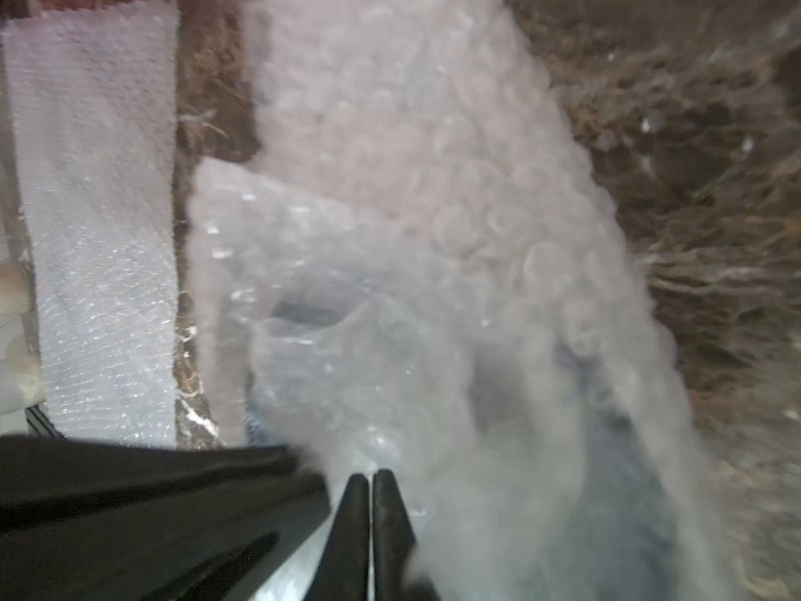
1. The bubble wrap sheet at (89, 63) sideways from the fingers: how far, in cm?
20.1 centimeters left
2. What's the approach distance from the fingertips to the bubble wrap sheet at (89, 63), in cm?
21.7 centimeters
